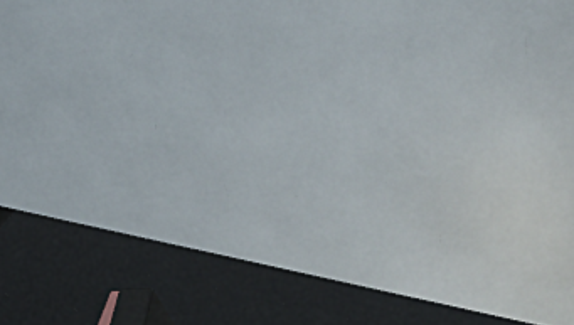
Measured from the camera, pixel [258, 229] is 473 mm away.
The distance between the lens and pixel [211, 132] is 434 mm.
From pixel [211, 132] to pixel [364, 273] it is 161 mm.
The depth of pixel [527, 160] is 411 mm.
